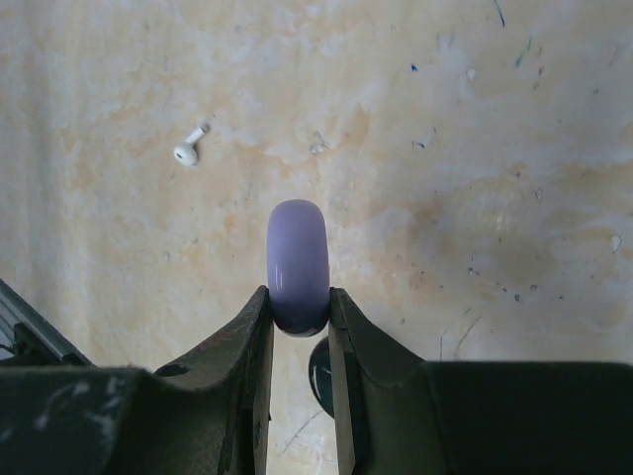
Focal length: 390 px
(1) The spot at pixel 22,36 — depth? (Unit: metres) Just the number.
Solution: 0.439
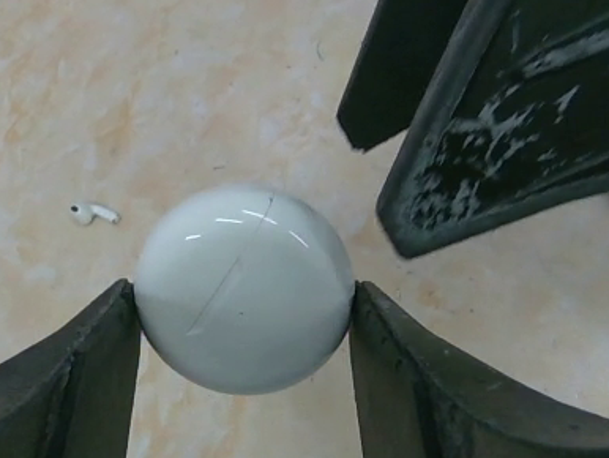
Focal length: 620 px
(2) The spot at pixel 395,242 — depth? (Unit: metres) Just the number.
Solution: 0.109
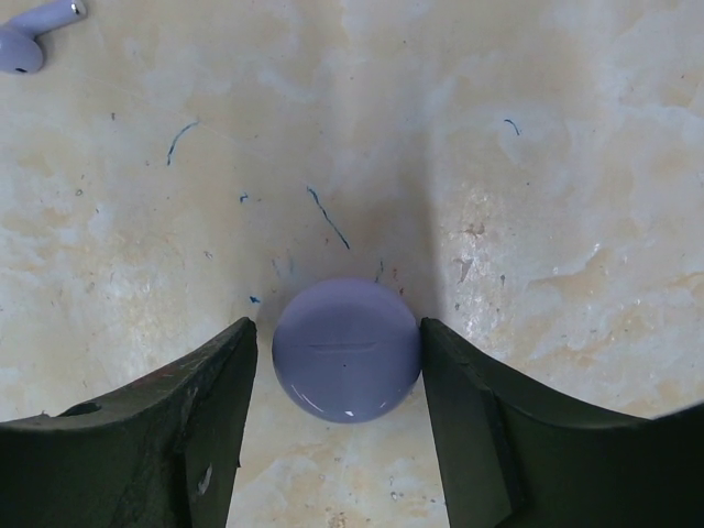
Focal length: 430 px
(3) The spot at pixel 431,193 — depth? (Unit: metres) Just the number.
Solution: 0.142
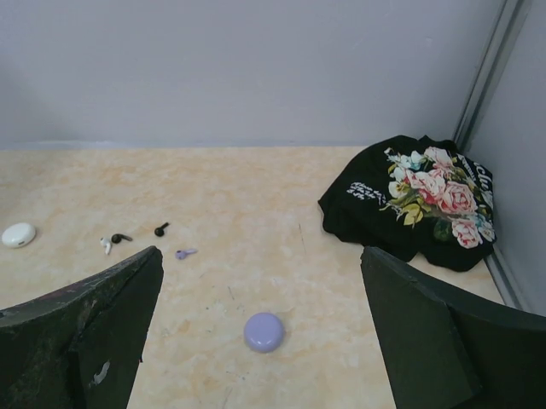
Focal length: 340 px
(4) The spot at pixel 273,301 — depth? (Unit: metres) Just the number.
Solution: 0.466
